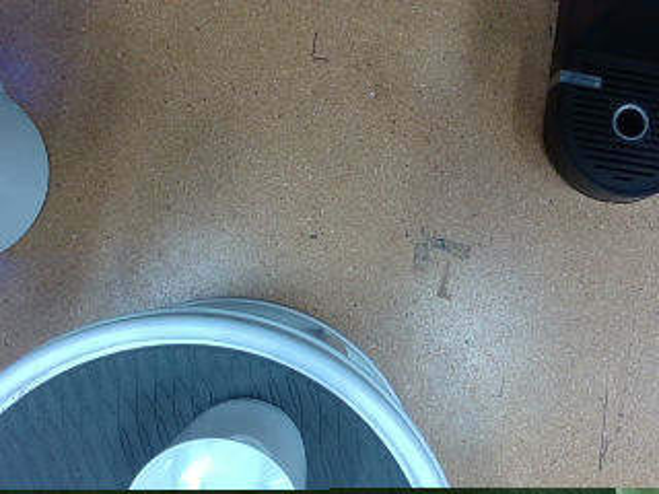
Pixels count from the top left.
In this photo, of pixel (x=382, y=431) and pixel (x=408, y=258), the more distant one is pixel (x=408, y=258).
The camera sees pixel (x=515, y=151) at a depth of 0.515 m.
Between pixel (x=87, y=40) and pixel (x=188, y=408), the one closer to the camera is pixel (x=188, y=408).
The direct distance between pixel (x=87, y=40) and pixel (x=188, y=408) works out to 0.334 m.
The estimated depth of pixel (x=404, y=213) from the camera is 0.510 m.
